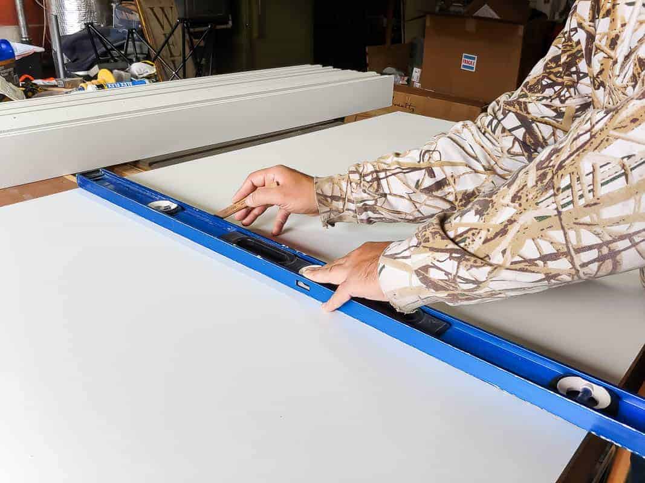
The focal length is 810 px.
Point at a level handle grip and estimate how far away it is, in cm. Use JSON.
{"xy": [299, 264], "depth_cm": 104.8}
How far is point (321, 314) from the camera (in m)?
0.987
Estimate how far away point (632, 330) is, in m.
0.967
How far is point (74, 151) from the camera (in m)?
1.324
